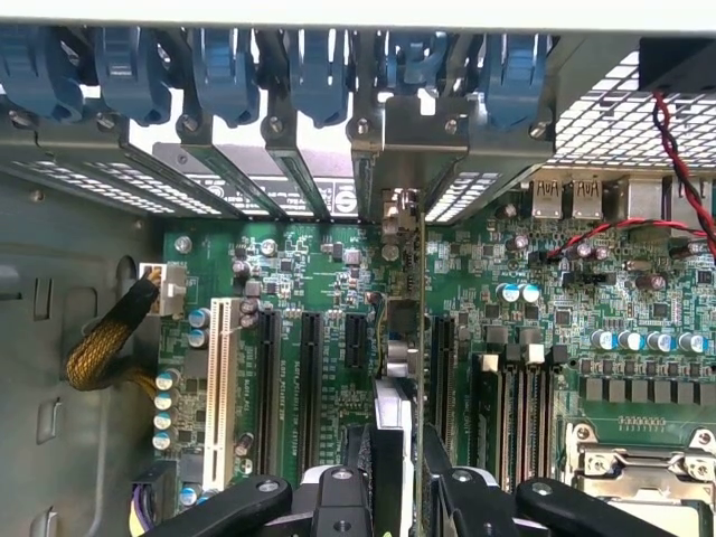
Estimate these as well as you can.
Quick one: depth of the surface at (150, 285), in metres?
Approximately 0.169 m

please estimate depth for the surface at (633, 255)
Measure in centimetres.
Approximately 20.9 cm

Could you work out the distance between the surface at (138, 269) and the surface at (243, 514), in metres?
Approximately 0.148 m

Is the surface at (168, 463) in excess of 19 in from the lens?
No

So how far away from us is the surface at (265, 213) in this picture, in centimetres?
Approximately 20.4 cm

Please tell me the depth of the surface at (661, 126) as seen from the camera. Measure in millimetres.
Approximately 96 mm

